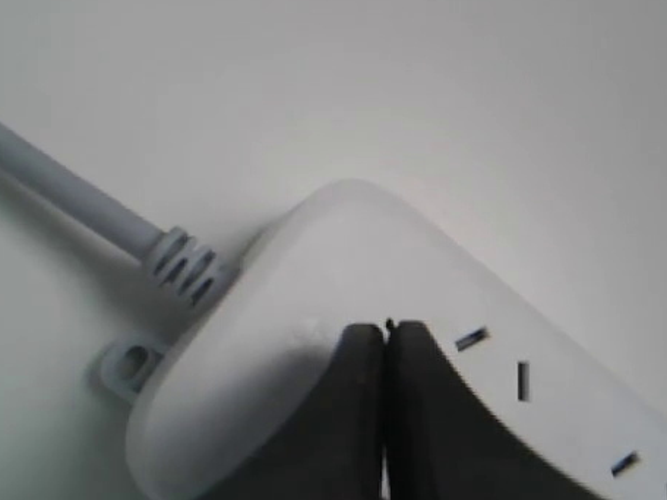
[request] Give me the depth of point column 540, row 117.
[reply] about 0.202m
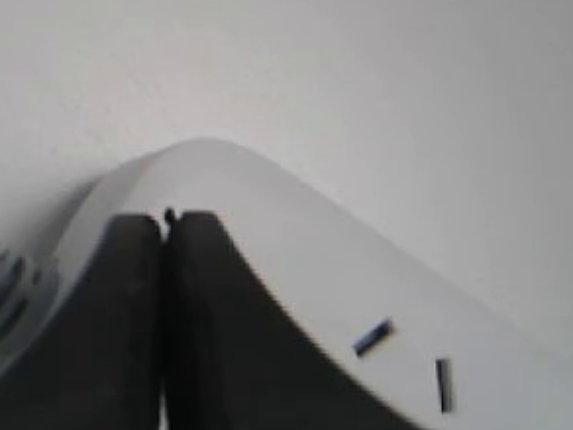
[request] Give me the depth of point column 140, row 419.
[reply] about 0.075m
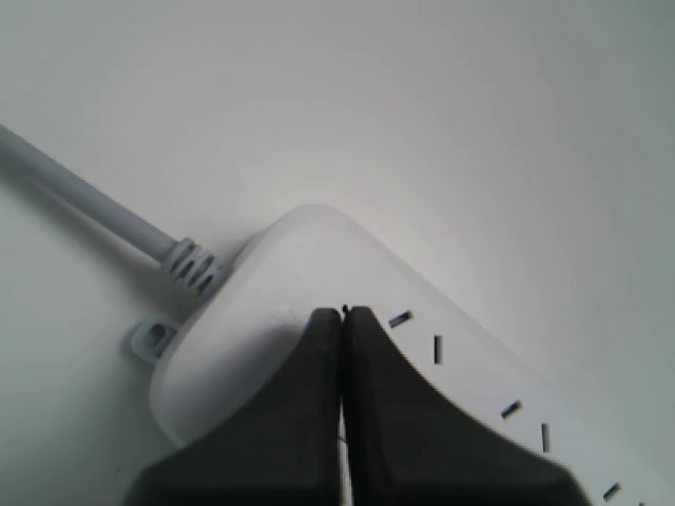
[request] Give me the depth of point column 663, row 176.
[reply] about 0.263m
